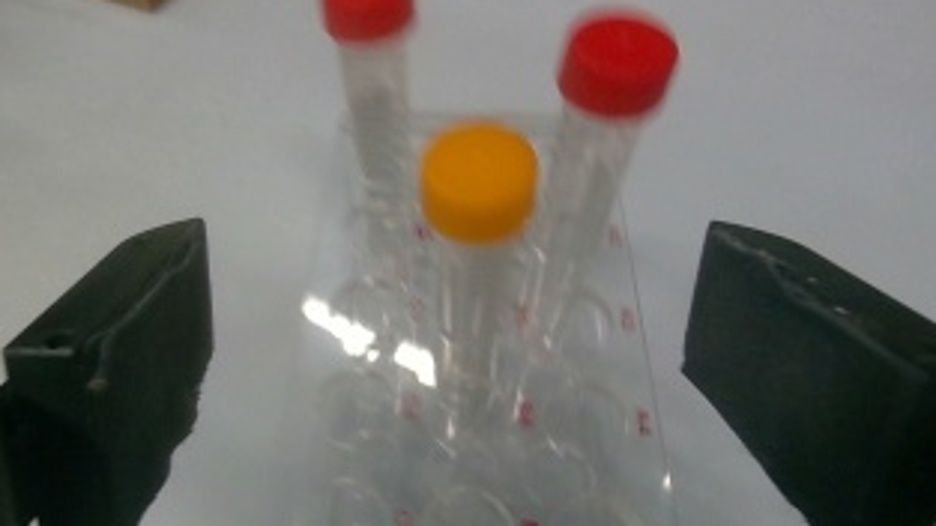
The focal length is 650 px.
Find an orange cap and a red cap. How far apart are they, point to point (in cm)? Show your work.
Orange cap: at (479, 156), depth ≈ 11.3 cm
Red cap: at (620, 52), depth ≈ 11.9 cm
Difference in the image plane ≈ 3.3 cm
Depth difference = 11.9 - 11.3 = 0.6 cm
Straight-line distance = √(difference in the image plane² + depth difference²) = √(3.3² + 0.6²) = 3.4 cm
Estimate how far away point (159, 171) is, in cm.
28.2
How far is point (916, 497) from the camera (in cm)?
6.6
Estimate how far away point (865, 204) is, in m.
0.251
